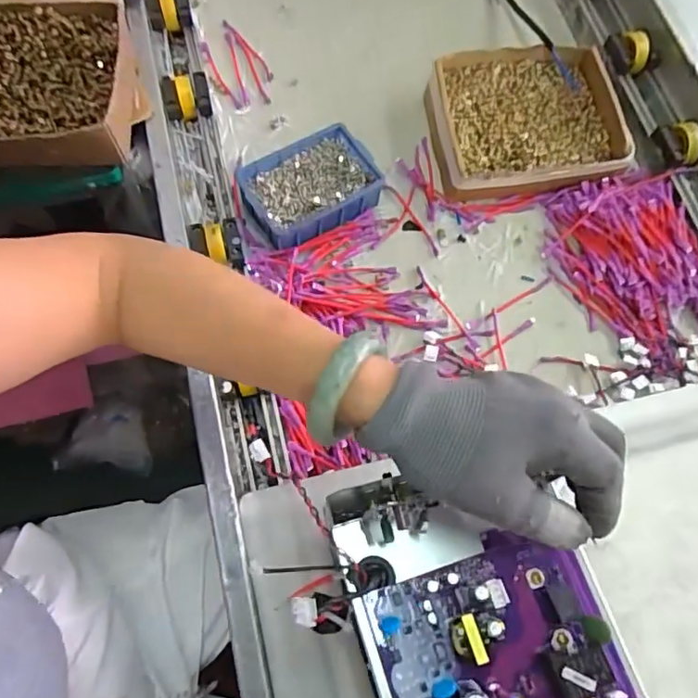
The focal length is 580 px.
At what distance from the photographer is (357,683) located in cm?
44.1

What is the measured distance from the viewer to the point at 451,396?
297mm

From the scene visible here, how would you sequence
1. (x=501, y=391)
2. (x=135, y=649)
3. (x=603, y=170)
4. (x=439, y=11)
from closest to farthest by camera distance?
(x=501, y=391) → (x=135, y=649) → (x=603, y=170) → (x=439, y=11)

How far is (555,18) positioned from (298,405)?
67.9 centimetres

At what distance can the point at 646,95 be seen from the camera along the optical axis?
0.767 m

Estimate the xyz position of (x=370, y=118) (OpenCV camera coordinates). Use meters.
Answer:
(0.029, -0.318, 0.823)

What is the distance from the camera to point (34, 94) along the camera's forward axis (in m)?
0.628

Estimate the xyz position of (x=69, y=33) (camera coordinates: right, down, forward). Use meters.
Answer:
(-0.305, -0.342, 0.647)

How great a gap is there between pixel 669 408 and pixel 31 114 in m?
0.700

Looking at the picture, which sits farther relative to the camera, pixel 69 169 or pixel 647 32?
pixel 647 32

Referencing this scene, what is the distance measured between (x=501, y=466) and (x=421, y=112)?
2.148 ft

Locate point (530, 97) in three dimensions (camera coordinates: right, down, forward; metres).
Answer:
(0.231, -0.318, 0.760)

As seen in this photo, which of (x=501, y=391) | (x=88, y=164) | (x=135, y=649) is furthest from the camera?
(x=88, y=164)

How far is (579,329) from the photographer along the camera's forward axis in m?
0.652

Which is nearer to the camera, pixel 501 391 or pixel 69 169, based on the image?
pixel 501 391

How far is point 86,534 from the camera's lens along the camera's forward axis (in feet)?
1.877

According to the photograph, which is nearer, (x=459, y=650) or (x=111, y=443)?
(x=459, y=650)

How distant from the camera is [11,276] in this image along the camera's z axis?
30.7 centimetres

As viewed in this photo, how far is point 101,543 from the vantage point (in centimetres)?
56.3

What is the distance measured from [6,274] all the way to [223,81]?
0.588 m

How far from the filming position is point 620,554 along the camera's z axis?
491 millimetres

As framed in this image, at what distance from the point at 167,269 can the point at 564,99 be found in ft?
2.018

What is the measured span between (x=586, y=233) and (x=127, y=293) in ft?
1.763
